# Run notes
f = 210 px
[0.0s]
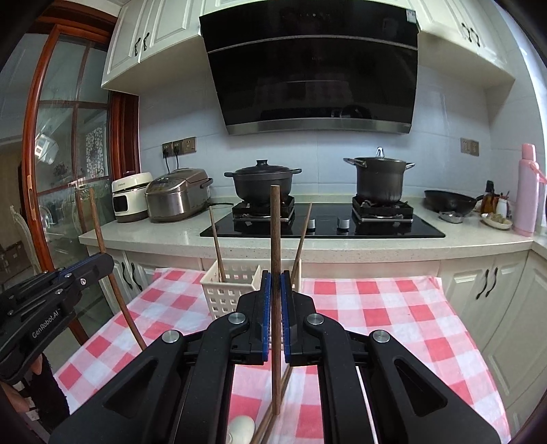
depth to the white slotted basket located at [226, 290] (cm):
29.5
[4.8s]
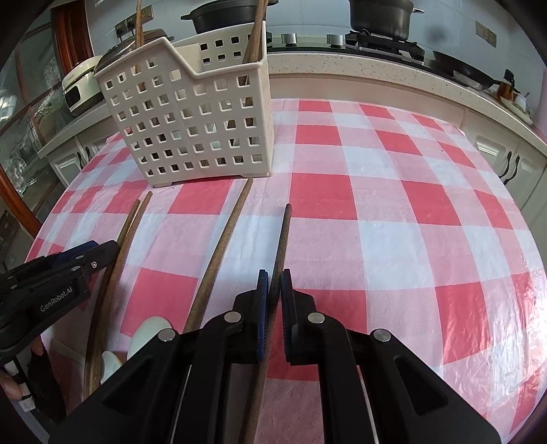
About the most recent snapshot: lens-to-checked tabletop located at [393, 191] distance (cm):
17.7
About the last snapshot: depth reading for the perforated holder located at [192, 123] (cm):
15.2
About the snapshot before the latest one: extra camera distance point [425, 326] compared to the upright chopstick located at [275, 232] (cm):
19.4
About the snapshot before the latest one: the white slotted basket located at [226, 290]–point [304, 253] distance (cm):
27.5
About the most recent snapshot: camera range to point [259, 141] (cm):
16.8
